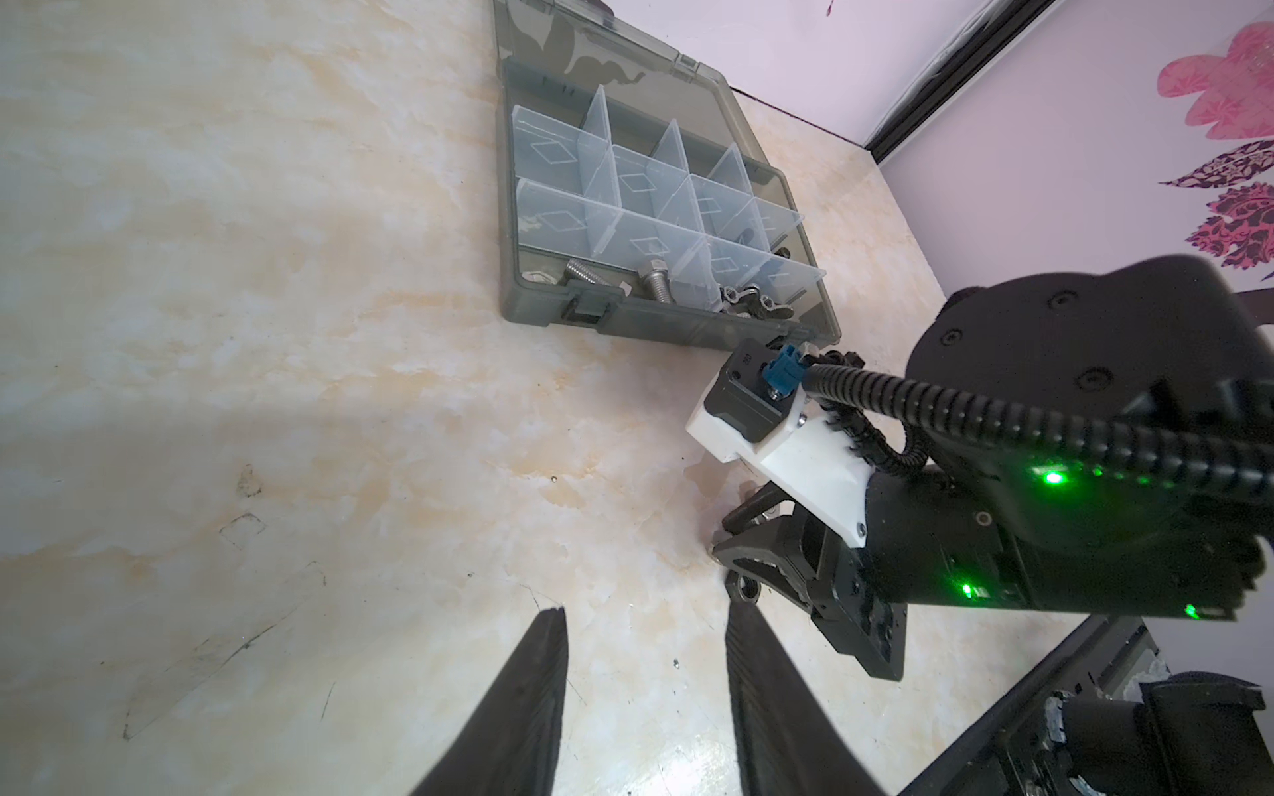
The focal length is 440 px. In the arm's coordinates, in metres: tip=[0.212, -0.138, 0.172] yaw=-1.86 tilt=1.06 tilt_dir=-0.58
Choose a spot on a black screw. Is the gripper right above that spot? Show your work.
Black screw: pixel (1095, 379)
Where the gripper would land: (488, 650)
Error right in the image ≈ 0.092 m
Error up in the image ≈ 0.050 m
Image right, in the arm's axes = (cos(yaw), sin(yaw)) = (cos(-1.86), sin(-1.86)) = (-0.285, -0.958)
Image up, in the arm's axes = (-sin(yaw), cos(yaw)) = (0.958, -0.285)
Move = error right * image right + error up * image up = 0.092 * (-0.285, -0.958) + 0.050 * (0.958, -0.285) = (0.022, -0.102) m
Target = tip + move = (0.212, -0.138) + (0.022, -0.102) = (0.234, -0.240) m
Distance to move = sqrt(0.022^2 + (-0.102)^2) = 0.104 m
Lined up (within 0.02 m)? 0.104 >= 0.02, so no
